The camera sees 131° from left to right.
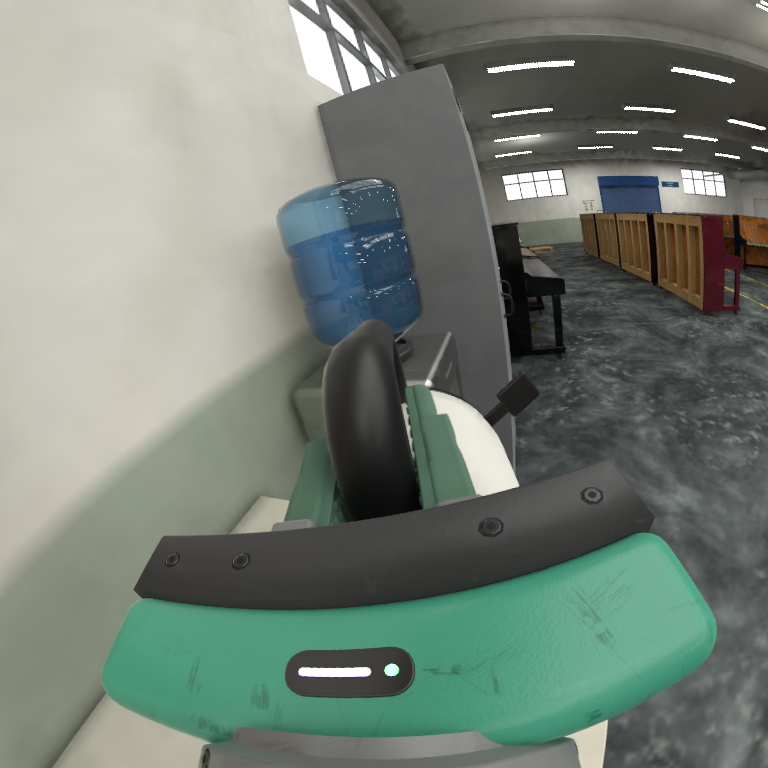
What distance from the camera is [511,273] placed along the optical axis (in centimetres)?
247.2

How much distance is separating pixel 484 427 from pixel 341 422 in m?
0.162

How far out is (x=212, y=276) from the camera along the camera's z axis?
1.774 feet

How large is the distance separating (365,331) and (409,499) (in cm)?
6.4

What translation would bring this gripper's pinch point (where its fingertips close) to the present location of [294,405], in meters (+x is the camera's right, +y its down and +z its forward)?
(-0.205, 0.036, 0.602)

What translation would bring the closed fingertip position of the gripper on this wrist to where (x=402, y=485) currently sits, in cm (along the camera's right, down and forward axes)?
(0.6, 1.5, -6.2)

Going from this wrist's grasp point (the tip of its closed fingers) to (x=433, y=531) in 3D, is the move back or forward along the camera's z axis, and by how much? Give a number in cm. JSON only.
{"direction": "back", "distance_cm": 9.5}

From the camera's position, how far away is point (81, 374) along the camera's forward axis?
31.5 cm

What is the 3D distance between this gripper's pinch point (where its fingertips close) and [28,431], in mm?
435

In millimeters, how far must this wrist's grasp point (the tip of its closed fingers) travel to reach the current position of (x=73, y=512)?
445

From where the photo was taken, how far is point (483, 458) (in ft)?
0.568

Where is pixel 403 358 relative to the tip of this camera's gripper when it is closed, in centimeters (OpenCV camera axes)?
(4.3, -6.8, 57.1)

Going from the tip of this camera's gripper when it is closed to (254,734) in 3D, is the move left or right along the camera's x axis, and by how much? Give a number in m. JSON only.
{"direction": "left", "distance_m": 0.016}

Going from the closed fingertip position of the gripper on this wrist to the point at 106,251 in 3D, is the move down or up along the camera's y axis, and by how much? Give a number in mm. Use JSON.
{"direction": "up", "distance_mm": 204}

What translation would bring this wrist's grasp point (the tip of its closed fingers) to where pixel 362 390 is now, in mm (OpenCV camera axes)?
(-5, -11, -61)

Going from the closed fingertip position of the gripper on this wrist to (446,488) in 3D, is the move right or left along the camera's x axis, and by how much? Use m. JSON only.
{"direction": "right", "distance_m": 0.017}

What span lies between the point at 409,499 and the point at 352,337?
56 mm

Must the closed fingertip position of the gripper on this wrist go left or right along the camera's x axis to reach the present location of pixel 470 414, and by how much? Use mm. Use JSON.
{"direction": "right", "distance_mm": 63}

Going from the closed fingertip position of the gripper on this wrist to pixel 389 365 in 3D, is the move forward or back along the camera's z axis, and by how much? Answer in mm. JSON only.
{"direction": "back", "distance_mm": 49}

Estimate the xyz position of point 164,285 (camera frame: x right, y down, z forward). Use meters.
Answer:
(-0.353, -0.158, 0.445)
